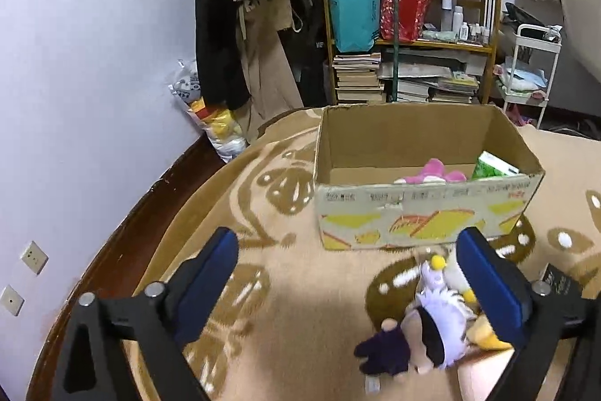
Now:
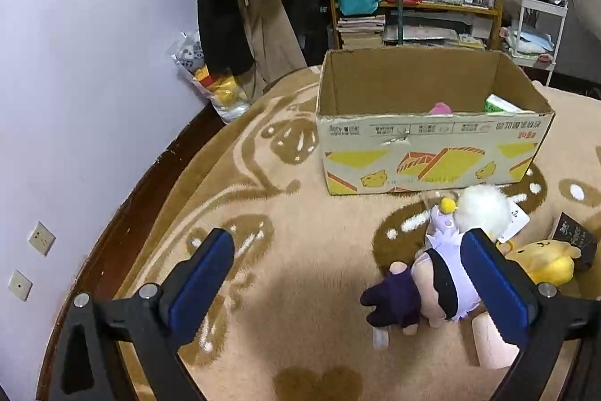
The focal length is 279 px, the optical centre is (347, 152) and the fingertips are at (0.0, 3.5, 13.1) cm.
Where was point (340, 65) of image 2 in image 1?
[336, 122]
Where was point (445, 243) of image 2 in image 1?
[434, 301]
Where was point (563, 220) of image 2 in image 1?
[549, 271]
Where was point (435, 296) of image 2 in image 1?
[424, 349]
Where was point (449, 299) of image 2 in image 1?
[437, 350]
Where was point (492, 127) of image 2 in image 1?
[483, 191]
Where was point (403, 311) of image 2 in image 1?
[393, 361]
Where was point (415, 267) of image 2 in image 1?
[405, 322]
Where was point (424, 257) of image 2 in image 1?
[413, 314]
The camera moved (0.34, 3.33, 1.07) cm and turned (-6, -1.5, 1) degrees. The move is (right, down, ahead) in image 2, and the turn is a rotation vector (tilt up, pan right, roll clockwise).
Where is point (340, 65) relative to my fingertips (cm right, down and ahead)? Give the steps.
In image 1: (336, 122)
Lens distortion: too large to triangulate
Estimated depth ≈ 34.9 cm
Right of the camera ≈ -0.9 cm
Down from the camera ≈ -11.3 cm
From the fingertips = (right, down, depth) - fingertips = (-0.9, -11.3, 34.9) - (0.0, 3.5, 13.1) = (-0.9, -14.8, 21.8) cm
Is that point where the fingertips would close? no
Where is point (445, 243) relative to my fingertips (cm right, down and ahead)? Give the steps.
In image 1: (434, 301)
Lens distortion: too large to triangulate
Estimated depth ≈ 22.0 cm
Right of the camera ≈ 8.4 cm
Down from the camera ≈ 7.8 cm
From the fingertips = (right, down, depth) - fingertips = (8.4, 7.8, 22.0) - (0.0, 3.5, 13.1) = (8.4, 4.3, 8.9) cm
Is that point where the fingertips would close? no
